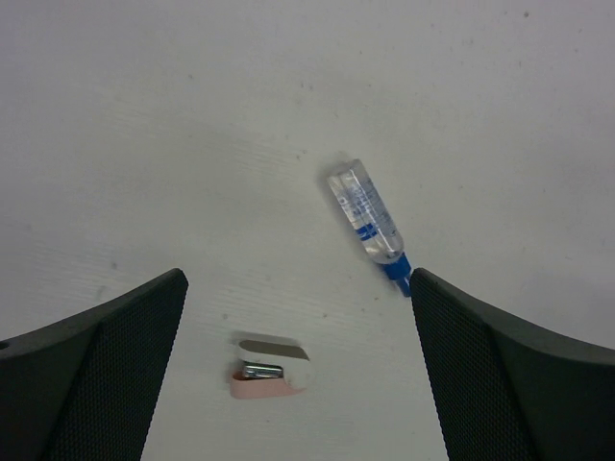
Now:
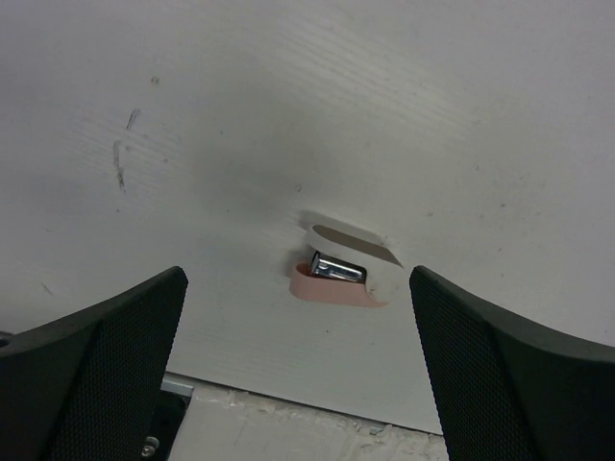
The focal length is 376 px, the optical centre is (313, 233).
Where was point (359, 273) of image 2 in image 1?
[279, 370]
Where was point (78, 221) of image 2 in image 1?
hidden
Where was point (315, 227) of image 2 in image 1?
[242, 342]
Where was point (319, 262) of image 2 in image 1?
[247, 368]
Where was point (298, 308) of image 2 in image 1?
[241, 407]
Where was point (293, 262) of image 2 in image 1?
[230, 373]
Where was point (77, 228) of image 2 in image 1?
hidden
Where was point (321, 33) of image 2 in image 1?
[222, 215]
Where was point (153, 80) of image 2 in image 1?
[112, 265]
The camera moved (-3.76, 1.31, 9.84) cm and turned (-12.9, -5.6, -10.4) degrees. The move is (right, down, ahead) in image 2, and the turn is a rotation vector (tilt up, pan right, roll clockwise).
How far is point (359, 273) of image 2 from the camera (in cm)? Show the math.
Match in image 1: (279, 370)
Lens distortion: small
Without the rotation = (279, 370) rotated by (12.9, 5.6, 10.4) degrees = (301, 275)
Disparity in x = 301 - 359 = -58 px
Pixels from centre = 301 - 313 = -12 px
Depth = (focal length * move right - pixels from centre * move ahead) / disparity = (376 * (-3.76) - (-12) * 9.84) / (-58) = (-1413.76 - (-118.08)) / (-58) = -1295.68 / (-58) = 22.3 cm
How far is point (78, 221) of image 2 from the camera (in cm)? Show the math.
Match in image 1: hidden, so can't triangulate
Depth ≈ 20.5 cm
